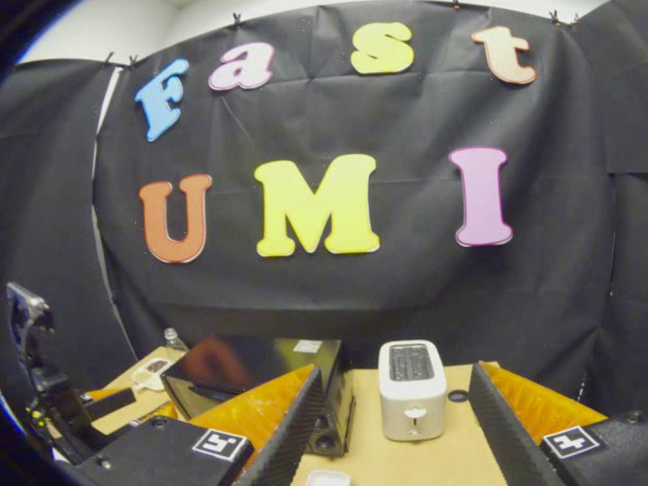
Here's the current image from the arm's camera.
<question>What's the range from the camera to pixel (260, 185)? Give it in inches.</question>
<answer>33.9 inches.</answer>
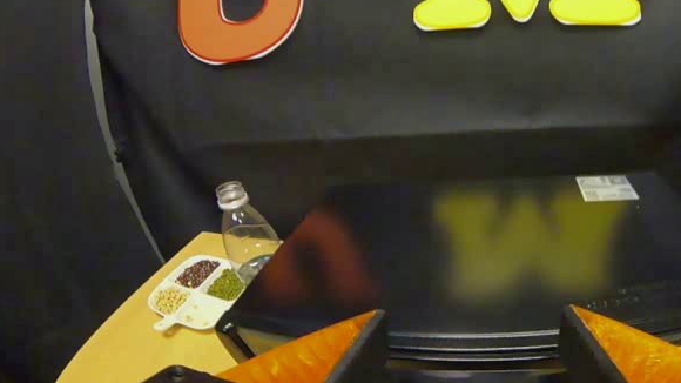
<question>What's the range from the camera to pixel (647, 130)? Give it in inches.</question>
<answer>15.3 inches.</answer>
